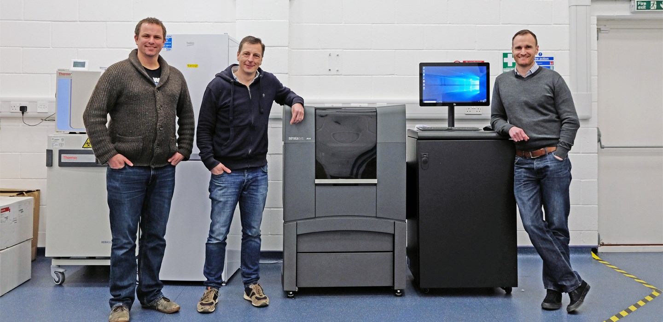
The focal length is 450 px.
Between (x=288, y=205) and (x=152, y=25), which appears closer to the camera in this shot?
(x=152, y=25)

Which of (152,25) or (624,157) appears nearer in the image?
(152,25)

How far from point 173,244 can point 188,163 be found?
488mm

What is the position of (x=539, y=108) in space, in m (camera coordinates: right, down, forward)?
(1.04, -0.26, 2.24)

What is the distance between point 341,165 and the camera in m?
2.43

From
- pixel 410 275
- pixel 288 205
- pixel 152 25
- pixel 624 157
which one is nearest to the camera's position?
pixel 152 25

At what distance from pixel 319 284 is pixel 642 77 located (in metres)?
2.95

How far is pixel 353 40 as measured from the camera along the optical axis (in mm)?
3289

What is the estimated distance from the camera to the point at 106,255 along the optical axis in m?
2.72

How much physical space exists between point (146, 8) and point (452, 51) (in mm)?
2271

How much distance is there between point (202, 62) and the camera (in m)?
2.62

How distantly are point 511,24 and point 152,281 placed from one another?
2.93 meters

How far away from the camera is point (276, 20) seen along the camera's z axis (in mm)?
3145

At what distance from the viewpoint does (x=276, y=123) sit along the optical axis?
3.19 meters

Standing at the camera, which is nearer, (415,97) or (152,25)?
(152,25)

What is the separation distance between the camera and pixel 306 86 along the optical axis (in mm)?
3287

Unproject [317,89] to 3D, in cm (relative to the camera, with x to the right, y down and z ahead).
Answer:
(-10, -52, 329)

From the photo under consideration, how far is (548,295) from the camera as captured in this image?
7.55 feet

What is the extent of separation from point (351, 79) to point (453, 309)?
1.76 meters

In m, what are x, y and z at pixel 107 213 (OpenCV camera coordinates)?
(-1.36, 0.32, 2.72)

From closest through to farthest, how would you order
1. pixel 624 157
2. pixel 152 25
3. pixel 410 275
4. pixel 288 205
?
pixel 152 25
pixel 288 205
pixel 410 275
pixel 624 157

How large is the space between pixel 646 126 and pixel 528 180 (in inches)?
72.9

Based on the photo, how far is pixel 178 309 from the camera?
224 centimetres
